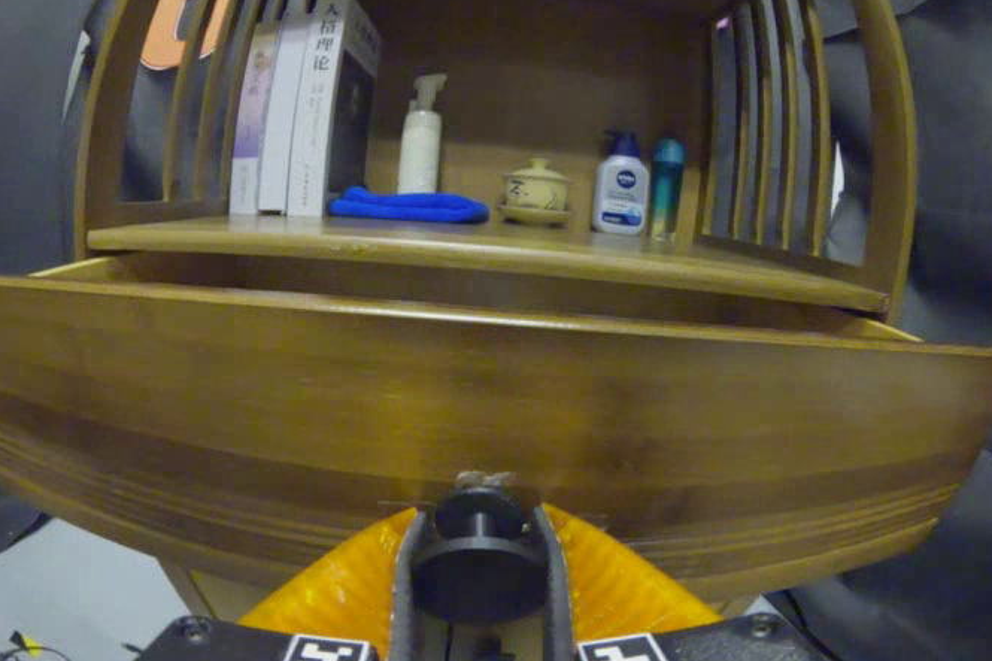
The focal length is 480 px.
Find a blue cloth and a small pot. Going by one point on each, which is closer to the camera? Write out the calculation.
Blue cloth: at (370, 206), depth: about 42.1 cm
Small pot: at (536, 184), depth: about 48.1 cm
Comparison: 42.1 < 48.1
Closer to the camera: blue cloth
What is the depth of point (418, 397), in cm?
13.3
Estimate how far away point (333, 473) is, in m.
0.137
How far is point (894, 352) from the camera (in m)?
0.132
